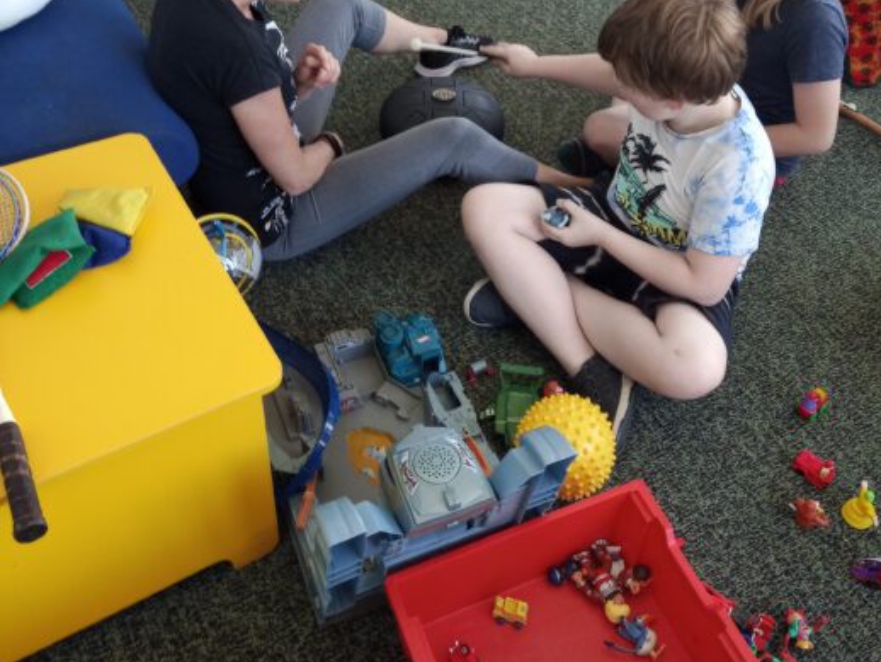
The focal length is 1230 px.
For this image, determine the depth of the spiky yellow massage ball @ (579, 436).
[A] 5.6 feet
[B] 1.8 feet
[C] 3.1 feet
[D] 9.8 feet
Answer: A
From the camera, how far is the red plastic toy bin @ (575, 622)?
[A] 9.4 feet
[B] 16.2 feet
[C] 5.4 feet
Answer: C
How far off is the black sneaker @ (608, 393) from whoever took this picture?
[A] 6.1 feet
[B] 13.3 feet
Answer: A
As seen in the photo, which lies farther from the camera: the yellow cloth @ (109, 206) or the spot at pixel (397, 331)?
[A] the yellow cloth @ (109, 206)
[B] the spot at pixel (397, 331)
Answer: B
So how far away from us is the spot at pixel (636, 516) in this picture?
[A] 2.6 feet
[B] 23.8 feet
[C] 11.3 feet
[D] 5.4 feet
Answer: D
